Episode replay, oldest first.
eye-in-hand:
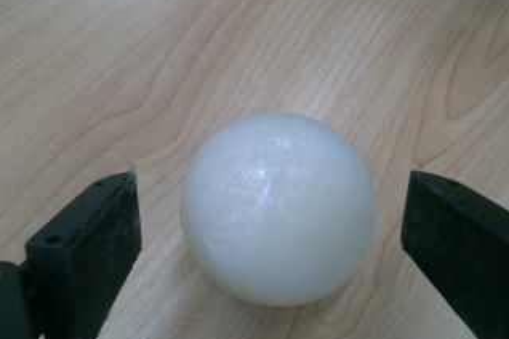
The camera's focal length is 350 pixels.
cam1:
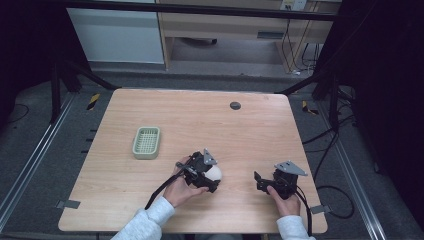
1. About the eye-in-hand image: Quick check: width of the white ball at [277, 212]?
0.063 m.
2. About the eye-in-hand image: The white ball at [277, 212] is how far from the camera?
0.105 m.
